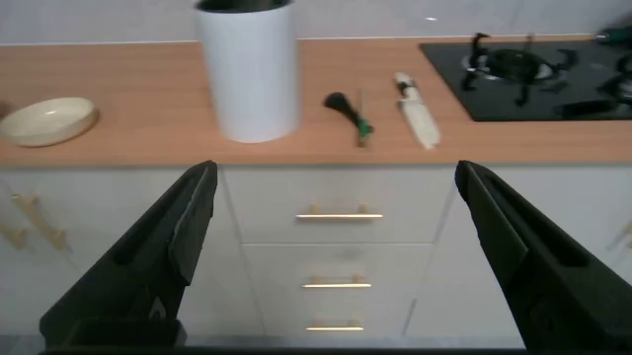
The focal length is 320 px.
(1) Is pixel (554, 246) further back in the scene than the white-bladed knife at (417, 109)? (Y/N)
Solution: N
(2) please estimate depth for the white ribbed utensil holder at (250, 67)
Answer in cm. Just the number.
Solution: 43.3
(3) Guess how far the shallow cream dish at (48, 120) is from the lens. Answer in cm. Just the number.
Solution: 57.5
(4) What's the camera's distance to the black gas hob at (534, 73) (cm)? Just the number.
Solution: 67.2
